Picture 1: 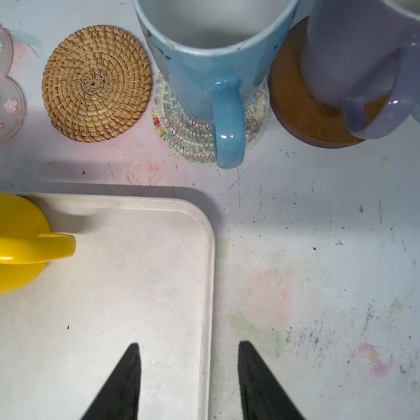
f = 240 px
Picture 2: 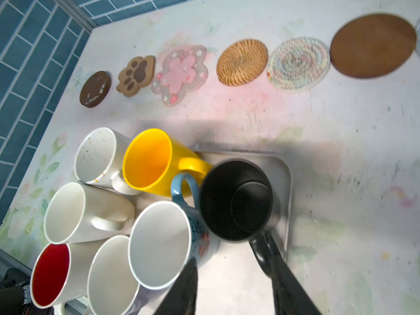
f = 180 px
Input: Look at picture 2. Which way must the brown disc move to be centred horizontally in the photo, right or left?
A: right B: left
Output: B: left
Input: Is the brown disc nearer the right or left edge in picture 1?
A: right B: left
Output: A: right
